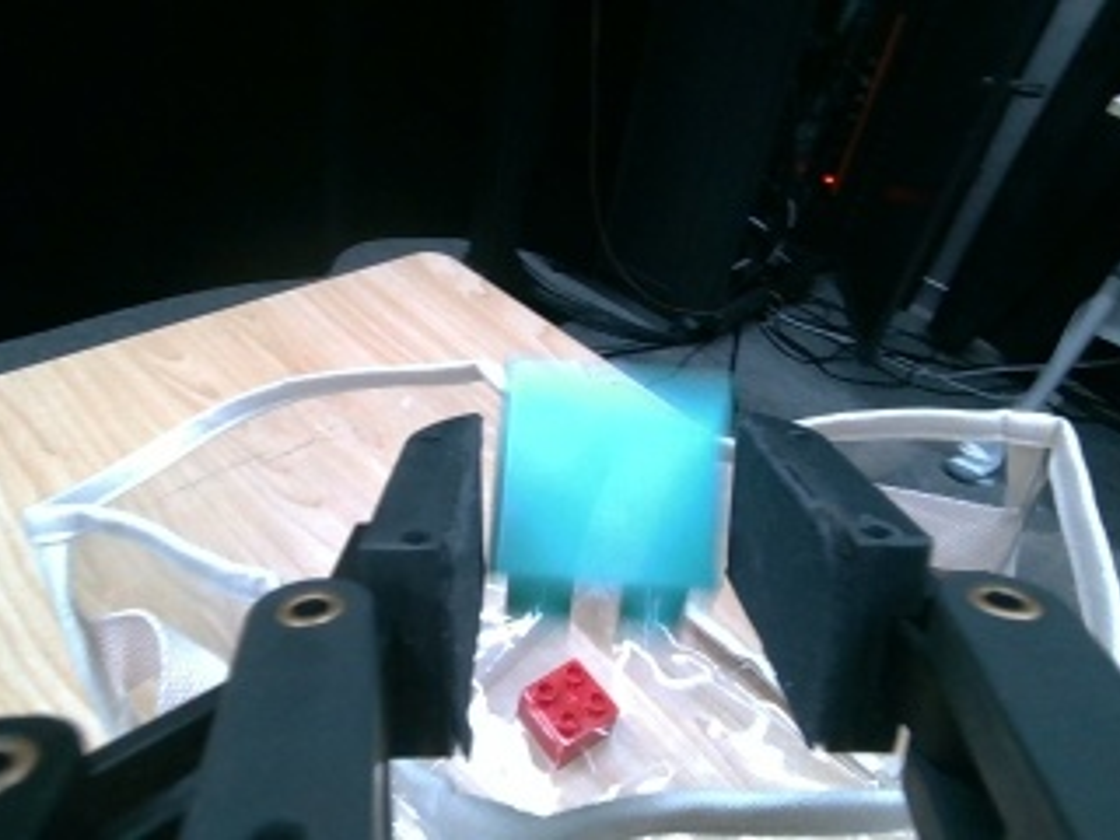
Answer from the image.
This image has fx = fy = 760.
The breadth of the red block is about 39 mm.
